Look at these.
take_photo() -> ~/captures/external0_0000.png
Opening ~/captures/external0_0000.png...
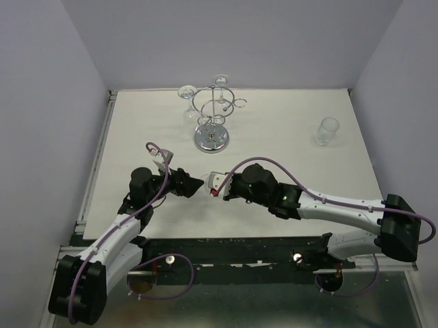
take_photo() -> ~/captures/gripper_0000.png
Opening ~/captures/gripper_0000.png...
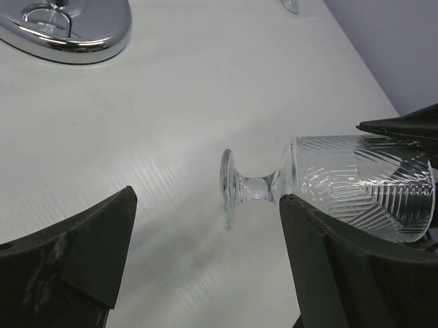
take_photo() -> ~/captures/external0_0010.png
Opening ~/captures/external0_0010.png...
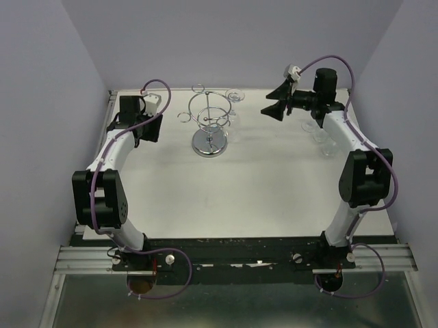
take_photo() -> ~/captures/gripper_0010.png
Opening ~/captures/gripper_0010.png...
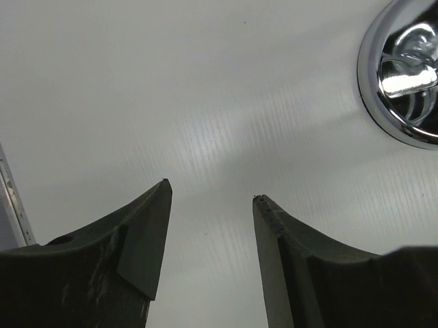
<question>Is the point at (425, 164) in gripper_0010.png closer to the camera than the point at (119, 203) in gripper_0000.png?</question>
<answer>no</answer>
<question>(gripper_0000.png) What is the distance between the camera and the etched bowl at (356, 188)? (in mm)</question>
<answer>155 millimeters</answer>
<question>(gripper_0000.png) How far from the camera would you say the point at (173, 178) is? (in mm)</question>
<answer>275 millimeters</answer>
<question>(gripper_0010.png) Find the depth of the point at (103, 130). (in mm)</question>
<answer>274 millimeters</answer>
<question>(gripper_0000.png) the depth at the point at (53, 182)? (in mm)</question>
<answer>215 millimeters</answer>
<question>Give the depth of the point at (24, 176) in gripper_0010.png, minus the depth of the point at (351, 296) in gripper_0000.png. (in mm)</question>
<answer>216 millimeters</answer>
